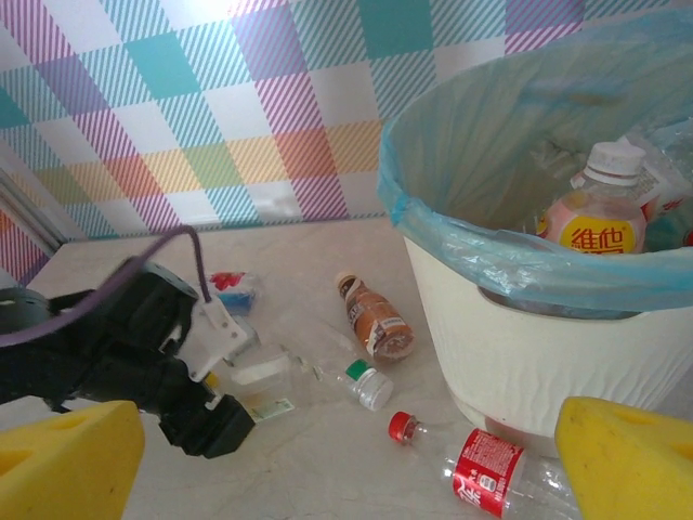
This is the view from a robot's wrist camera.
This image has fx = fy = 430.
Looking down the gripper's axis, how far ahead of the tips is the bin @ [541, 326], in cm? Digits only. 14.2
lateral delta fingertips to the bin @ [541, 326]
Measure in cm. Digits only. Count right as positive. 11.7
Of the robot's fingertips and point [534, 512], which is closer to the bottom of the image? point [534, 512]
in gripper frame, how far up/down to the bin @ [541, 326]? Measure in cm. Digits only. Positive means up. -7.4
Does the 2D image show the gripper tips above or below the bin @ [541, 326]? below
